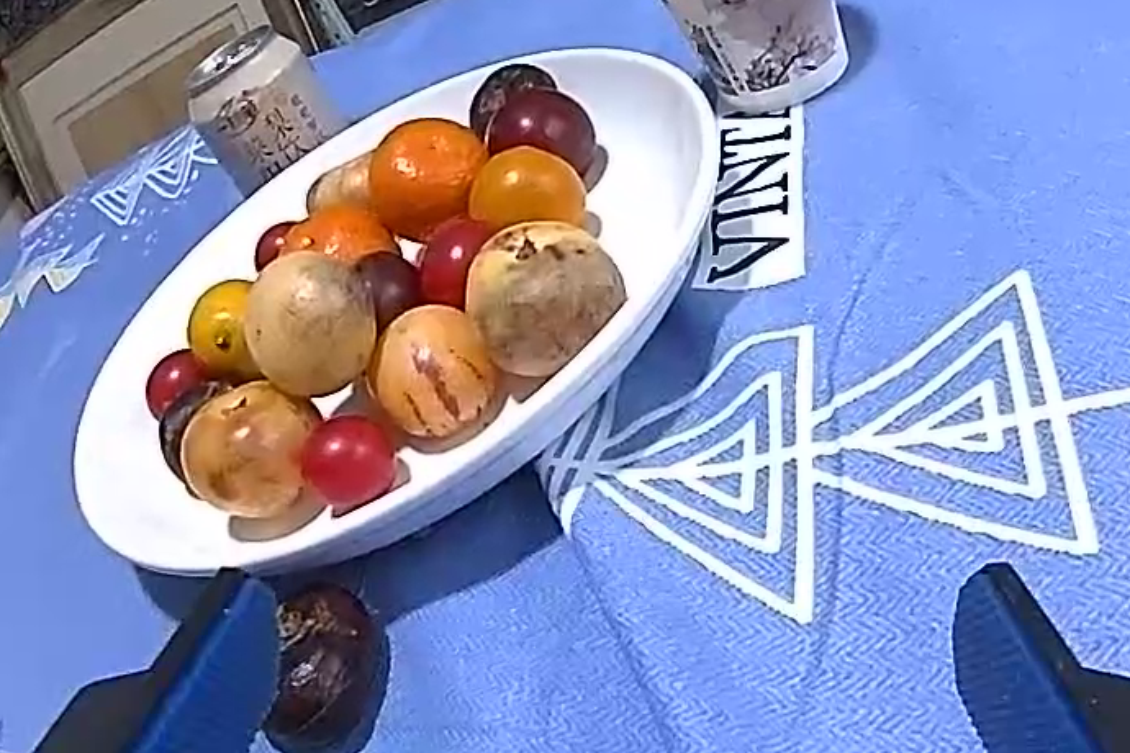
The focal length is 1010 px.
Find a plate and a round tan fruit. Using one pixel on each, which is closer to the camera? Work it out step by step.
Plate: at (655, 121), depth ≈ 34.9 cm
Round tan fruit: at (546, 284), depth ≈ 26.4 cm
Comparison: 26.4 < 34.9
Closer to the camera: round tan fruit
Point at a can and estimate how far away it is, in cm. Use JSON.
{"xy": [264, 113], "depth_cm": 43.8}
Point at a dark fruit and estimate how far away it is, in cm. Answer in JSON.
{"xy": [518, 77], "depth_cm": 39.3}
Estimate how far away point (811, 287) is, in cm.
28.2
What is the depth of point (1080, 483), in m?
0.195
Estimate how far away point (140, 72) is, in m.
1.395
